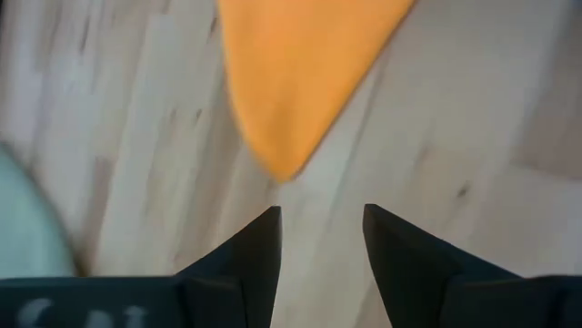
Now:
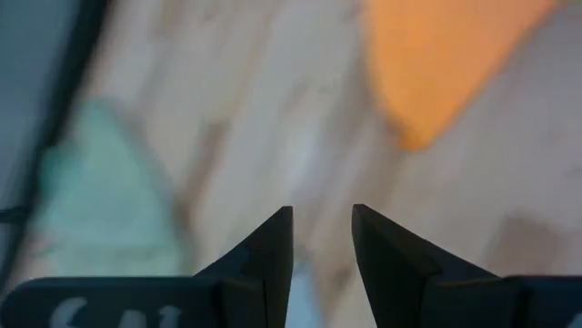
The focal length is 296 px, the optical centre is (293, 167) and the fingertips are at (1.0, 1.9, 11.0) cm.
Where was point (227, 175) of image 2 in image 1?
[119, 210]
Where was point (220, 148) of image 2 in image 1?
[110, 184]
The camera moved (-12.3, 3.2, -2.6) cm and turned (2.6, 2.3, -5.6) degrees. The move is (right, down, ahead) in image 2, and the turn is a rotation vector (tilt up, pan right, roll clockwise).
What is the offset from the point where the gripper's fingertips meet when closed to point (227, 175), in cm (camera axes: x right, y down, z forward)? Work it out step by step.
In image 1: (119, 210)
Lens distortion: small
With the camera's turn undone = (119, 210) rotated by (-2.6, -2.3, 5.6) degrees = (97, 207)
Parallax in x = 97 - 227 = -130 px
Pixels from centre = 97 - 293 = -196 px
Depth = (focal length × move right - pixels from centre × move ahead) / parallax = (296 × (-12.3) - (-196) × (-2.6)) / (-130) = (-3640.8 - 509.6) / (-130) = -4150.4 / (-130) = 31.9 cm
Right of the camera = (x - centre x) × depth / focal length = (227 - 293) × 31.9 / 296 = -7.1 cm
Down from the camera = (y - centre y) × depth / focal length = (175 - 167) × 31.9 / 296 = 0.9 cm
From the fingertips = (right, down, depth) - fingertips = (-7.1, 0.9, 31.9) - (1.0, 1.9, 11.0) = (-8.1, -1.0, 20.9) cm
If I closed now, would that point be between the fingertips? no
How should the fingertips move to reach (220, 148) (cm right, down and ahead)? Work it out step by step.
In image 1: (110, 184)
Lens distortion: small
With the camera's turn undone = (110, 184) rotated by (-2.6, -2.3, 5.6) degrees = (91, 179)
Parallax in x = 91 - 220 = -129 px
Pixels from centre = 91 - 293 = -202 px
Depth = (focal length × move right - pixels from centre × move ahead) / parallax = (296 × (-12.3) - (-202) × (-2.6)) / (-129) = (-3640.8 - 525.2) / (-129) = -4166 / (-129) = 32.3 cm
Right of the camera = (x - centre x) × depth / focal length = (220 - 293) × 32.3 / 296 = -8.0 cm
Down from the camera = (y - centre y) × depth / focal length = (148 - 167) × 32.3 / 296 = -2.1 cm
From the fingertips = (right, down, depth) - fingertips = (-8.0, -2.1, 32.3) - (1.0, 1.9, 11.0) = (-9.0, -4.0, 21.3) cm
If I closed now, would that point be between the fingertips? no
